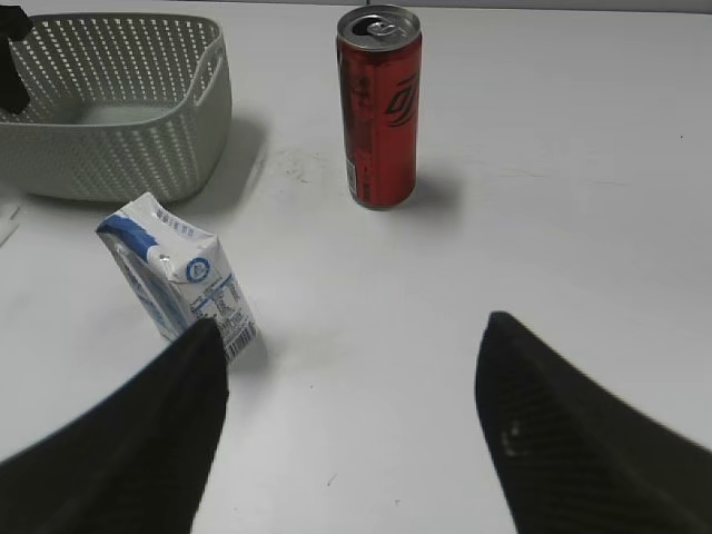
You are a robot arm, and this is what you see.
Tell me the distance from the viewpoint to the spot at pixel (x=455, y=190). about 43.3 cm
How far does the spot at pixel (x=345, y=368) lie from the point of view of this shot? about 33.5 cm
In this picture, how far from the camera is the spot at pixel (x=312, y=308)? about 36.6 cm
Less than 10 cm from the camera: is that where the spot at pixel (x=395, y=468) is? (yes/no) no
